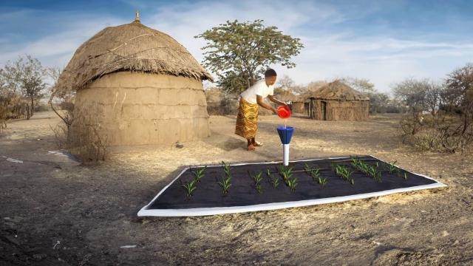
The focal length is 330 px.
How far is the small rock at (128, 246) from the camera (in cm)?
277.1
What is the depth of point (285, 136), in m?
5.27
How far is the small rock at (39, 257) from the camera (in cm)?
249.4
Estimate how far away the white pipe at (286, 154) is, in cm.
539.1
